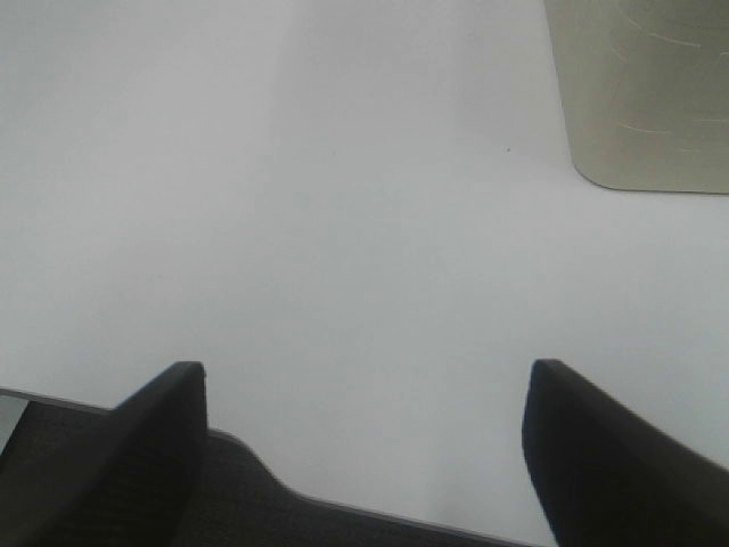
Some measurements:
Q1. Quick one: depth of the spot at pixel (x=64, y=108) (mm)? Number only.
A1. 483

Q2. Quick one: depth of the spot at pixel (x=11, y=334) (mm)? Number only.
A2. 369

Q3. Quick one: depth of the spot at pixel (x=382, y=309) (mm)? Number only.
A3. 373

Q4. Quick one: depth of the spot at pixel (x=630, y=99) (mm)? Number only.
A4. 352

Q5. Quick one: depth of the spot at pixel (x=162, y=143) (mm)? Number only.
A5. 459

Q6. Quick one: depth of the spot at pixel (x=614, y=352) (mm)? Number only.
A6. 352

